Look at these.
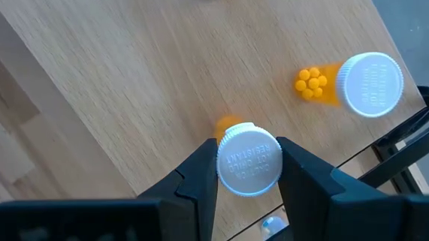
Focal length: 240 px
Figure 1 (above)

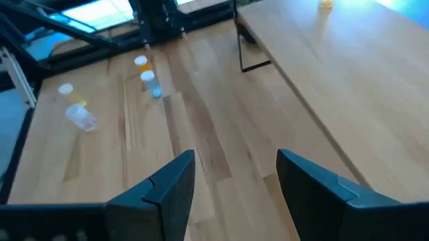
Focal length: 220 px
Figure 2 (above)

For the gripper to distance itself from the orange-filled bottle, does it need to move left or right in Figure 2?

right

